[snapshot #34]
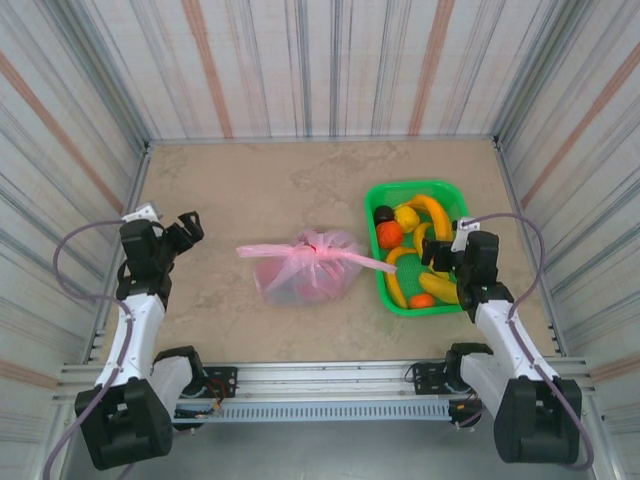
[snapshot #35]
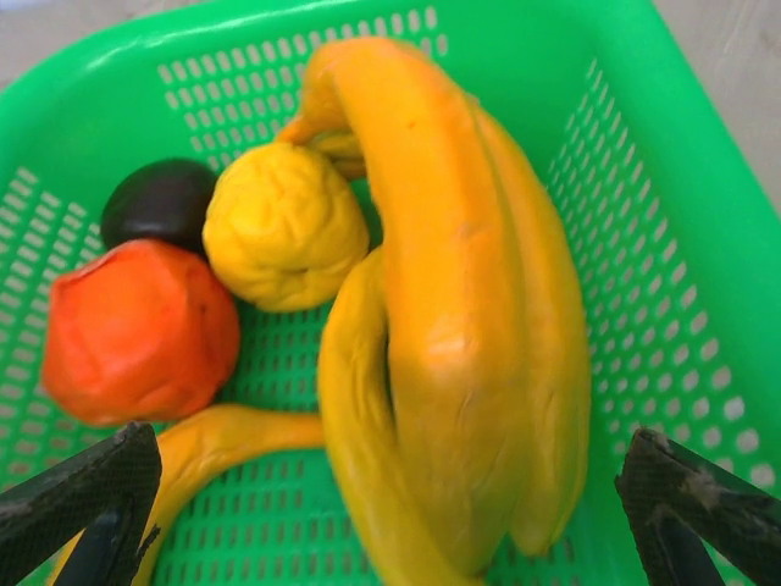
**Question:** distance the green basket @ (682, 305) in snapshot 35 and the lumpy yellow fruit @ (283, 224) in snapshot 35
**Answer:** Approximately 0.135 meters.

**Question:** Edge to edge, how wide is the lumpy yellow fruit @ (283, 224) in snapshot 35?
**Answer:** The lumpy yellow fruit @ (283, 224) in snapshot 35: about 0.065 meters.

